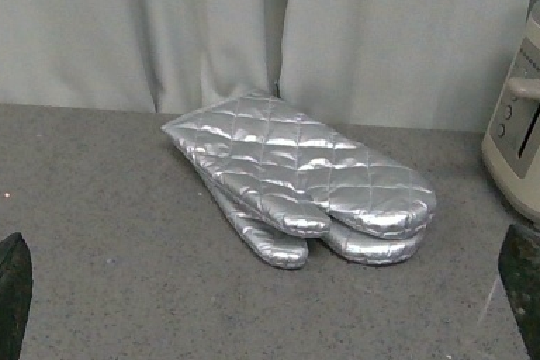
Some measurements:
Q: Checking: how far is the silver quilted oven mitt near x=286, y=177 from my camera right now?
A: 54.4 centimeters
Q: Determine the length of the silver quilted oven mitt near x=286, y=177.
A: 27.6 centimeters
